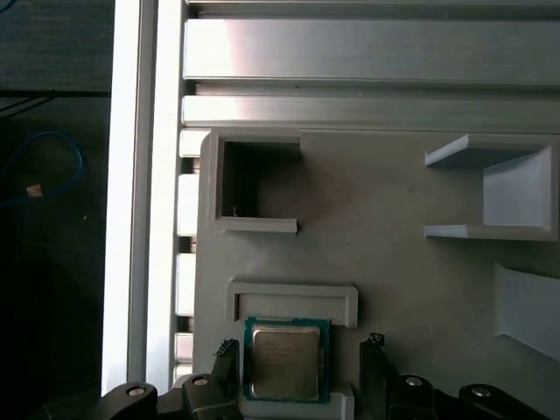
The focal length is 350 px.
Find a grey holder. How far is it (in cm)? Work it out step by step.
Location: (520, 171)
Opposite edges: (491, 238), (492, 137)
Size in pixels = √((492 - 491)² + (238 - 137)²) = 101 px
True size ≈ 3.7 cm
Distance = focal length · true size / size in pixels = 350 · 3.7 / 101 = 12.8 cm
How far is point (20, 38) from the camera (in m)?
1.092
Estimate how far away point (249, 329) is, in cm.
15.3
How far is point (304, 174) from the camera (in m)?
0.167
